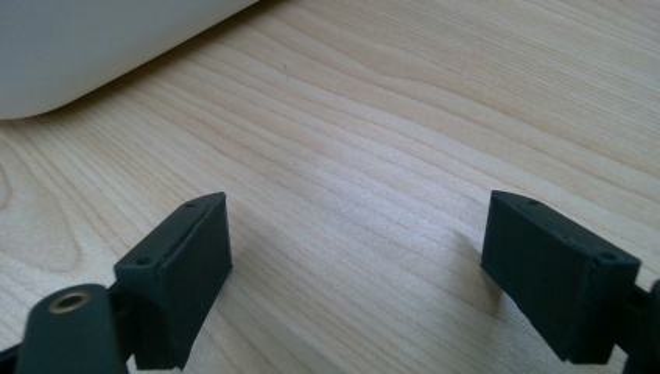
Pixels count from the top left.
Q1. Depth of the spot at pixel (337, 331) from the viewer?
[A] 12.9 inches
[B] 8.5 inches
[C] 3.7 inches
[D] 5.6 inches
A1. C

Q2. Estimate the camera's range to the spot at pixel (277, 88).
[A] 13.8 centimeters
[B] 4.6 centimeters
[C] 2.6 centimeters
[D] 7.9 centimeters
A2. A

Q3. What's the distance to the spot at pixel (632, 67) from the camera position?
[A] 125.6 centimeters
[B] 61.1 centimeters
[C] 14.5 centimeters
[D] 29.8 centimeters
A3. C

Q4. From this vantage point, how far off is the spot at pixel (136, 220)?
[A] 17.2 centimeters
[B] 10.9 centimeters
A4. B

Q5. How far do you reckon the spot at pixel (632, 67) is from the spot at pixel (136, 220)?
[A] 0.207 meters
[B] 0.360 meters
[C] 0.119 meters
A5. A

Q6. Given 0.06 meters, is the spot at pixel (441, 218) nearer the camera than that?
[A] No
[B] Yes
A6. A

